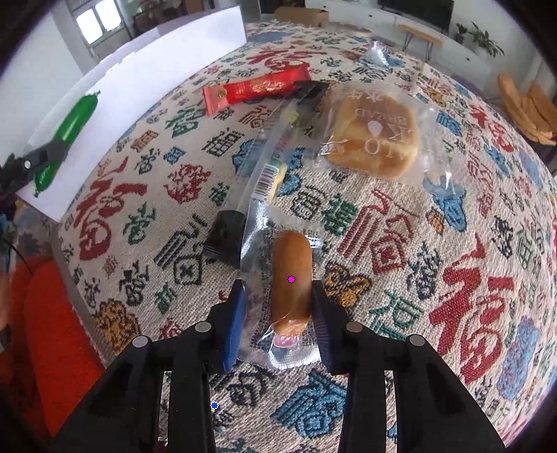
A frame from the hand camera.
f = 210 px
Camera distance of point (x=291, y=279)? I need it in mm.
108 mm or so.
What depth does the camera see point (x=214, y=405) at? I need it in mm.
Approximately 111 mm.
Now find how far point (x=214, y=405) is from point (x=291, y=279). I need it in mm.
112 mm
